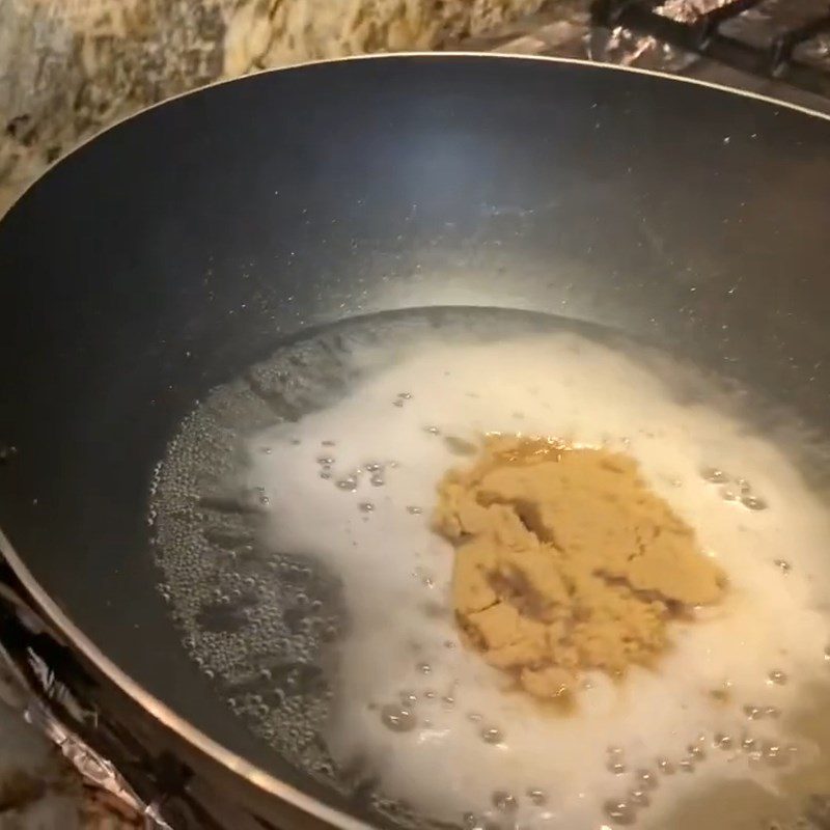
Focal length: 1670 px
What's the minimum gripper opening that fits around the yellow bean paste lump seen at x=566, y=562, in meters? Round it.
0.07

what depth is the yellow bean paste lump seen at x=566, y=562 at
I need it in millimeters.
459

